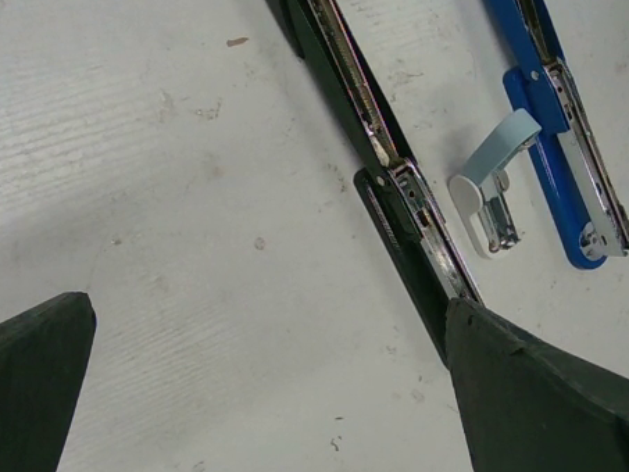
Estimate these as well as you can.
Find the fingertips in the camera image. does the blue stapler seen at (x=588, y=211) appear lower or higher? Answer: higher
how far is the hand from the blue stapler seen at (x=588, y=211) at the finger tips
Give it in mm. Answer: 326 mm
